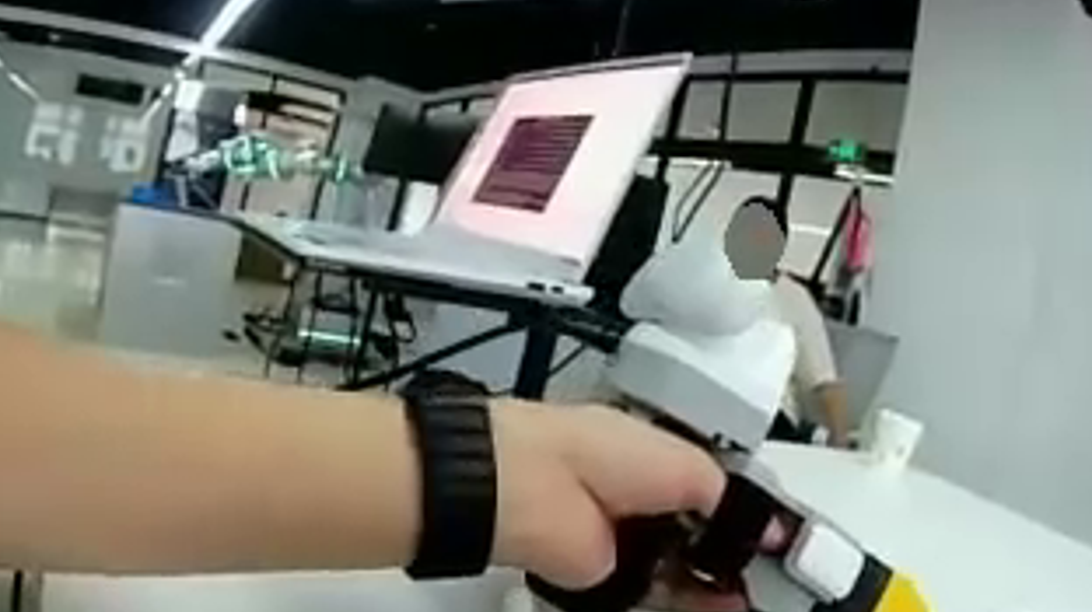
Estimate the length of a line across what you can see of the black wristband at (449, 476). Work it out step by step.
Actual size ~ 5.9 cm
Endpoints: (448, 389), (452, 574)
Size in the image = sqrt((452 - 448)**2 + (574 - 389)**2) = 185 px
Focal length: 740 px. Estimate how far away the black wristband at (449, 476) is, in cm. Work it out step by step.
Distance from the camera = focal length * actual size / size in the image = 740 * 5.9 / 185 = 23.6 cm
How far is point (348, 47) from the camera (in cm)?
537.5
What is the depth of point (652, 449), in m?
0.247
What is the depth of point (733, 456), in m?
0.261
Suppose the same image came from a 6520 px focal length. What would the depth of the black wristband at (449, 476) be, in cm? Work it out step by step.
Distance from the camera = focal length * actual size / size in the image = 6520 * 5.9 / 185 = 207.9 cm
